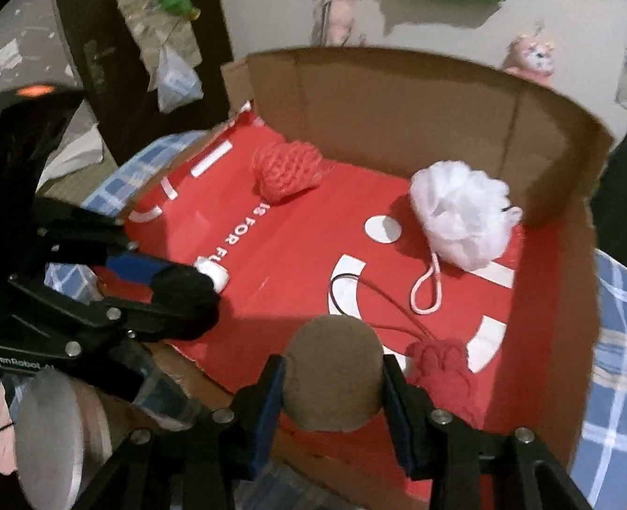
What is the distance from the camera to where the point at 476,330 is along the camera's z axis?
0.174 m

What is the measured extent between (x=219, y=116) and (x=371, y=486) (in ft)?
5.483

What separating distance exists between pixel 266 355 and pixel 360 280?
8.7 centimetres

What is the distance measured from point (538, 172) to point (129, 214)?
366mm

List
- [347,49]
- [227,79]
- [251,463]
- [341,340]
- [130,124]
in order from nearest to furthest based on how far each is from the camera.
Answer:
[251,463] → [341,340] → [347,49] → [227,79] → [130,124]

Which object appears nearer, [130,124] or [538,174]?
[538,174]

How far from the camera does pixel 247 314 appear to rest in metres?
0.206

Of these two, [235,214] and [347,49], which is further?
[235,214]

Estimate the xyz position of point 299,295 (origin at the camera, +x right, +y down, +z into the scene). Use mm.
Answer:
(-10, 30, 210)

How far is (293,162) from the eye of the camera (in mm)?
252

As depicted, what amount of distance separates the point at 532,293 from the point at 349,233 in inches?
6.31

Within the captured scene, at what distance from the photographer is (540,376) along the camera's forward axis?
120mm

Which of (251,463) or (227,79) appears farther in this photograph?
(227,79)

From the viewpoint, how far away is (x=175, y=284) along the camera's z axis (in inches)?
5.44

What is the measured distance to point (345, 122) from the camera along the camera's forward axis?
274 millimetres

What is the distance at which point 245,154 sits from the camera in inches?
12.23

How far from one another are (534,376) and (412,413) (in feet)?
0.390

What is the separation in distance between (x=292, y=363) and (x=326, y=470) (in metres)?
0.063

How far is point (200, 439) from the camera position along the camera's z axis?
0.061m

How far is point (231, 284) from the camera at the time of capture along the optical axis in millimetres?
227

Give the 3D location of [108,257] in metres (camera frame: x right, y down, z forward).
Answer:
(-0.117, -0.002, 0.134)

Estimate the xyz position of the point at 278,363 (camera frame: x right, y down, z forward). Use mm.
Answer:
(-14, 42, 105)

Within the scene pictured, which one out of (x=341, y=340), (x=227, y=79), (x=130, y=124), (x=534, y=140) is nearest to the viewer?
(x=341, y=340)
